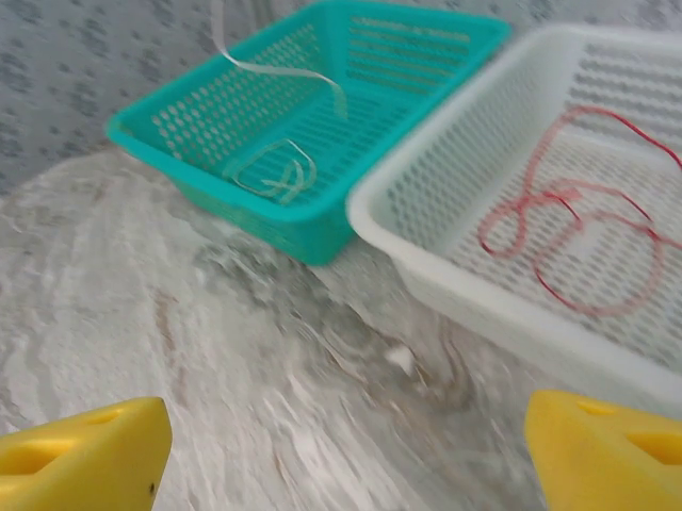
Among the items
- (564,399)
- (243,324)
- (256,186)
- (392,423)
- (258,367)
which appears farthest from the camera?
(256,186)

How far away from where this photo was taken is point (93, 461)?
0.223 feet

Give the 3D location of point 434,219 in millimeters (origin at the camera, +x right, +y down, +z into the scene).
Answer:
(77, -30, 351)

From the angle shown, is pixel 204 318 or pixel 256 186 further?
pixel 256 186

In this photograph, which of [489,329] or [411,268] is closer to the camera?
[411,268]

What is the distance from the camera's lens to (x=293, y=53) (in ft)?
1.709

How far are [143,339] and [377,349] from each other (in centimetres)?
19.7

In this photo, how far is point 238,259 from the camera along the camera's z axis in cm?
39.6

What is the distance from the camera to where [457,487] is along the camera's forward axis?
25.1cm

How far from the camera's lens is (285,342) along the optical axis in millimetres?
331

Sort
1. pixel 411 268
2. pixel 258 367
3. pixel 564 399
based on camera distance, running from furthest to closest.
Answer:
pixel 258 367
pixel 411 268
pixel 564 399

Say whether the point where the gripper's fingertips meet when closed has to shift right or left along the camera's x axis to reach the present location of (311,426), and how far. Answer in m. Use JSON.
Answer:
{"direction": "left", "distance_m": 0.022}

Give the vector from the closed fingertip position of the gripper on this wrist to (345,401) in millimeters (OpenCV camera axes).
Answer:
(1, 68, 200)

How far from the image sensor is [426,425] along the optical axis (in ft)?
0.909

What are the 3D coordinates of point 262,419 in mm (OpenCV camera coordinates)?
(-56, 116, 292)

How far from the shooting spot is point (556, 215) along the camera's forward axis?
0.376m

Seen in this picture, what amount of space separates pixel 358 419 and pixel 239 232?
223 mm

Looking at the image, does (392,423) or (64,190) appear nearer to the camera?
(392,423)

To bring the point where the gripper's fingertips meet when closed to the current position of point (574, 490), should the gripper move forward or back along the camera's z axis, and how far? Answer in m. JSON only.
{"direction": "back", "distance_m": 0.017}

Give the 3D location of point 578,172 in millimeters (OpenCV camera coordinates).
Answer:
(234, -82, 409)

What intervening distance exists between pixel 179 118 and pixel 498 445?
16.32 inches

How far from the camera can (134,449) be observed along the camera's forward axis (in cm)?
8.1

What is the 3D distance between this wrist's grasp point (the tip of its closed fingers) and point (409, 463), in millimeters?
199

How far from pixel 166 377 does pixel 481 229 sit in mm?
293

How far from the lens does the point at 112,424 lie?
77 millimetres

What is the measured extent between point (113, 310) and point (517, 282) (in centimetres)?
35.0

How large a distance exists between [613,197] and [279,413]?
351 millimetres
